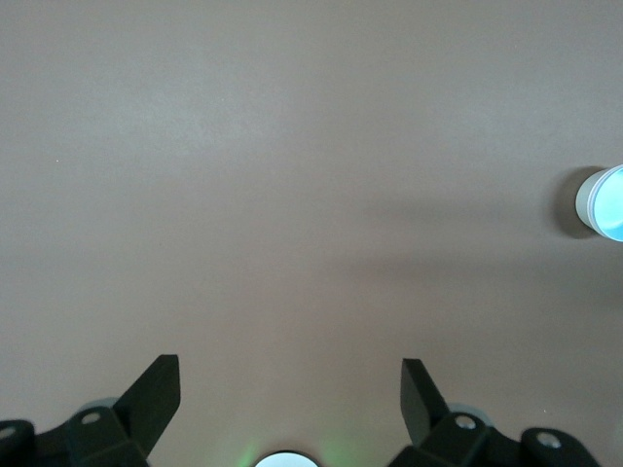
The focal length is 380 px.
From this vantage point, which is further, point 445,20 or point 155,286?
point 155,286

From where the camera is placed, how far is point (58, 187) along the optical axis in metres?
0.609

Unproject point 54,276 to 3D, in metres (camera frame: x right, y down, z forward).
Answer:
(-0.443, 0.067, 0.638)

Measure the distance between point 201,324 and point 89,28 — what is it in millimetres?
497

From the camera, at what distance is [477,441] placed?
9.7 centimetres

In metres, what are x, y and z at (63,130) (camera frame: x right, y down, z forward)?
(-0.397, -0.169, 0.592)

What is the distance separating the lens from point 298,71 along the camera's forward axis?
0.579 m

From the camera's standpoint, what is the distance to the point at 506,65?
0.580 meters

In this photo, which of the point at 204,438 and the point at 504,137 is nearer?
the point at 504,137

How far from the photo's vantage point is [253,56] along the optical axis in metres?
0.574

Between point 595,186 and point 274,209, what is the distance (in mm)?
494

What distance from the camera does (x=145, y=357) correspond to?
0.668m

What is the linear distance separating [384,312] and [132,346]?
44.7cm

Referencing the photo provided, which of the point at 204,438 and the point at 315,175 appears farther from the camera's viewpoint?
the point at 204,438

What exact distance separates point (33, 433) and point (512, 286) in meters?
0.688

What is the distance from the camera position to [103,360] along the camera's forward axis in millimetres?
669

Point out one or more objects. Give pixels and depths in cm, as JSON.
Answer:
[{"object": "bare brown table", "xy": [292, 175], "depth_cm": 60.9}]

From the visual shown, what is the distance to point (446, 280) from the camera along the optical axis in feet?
2.117
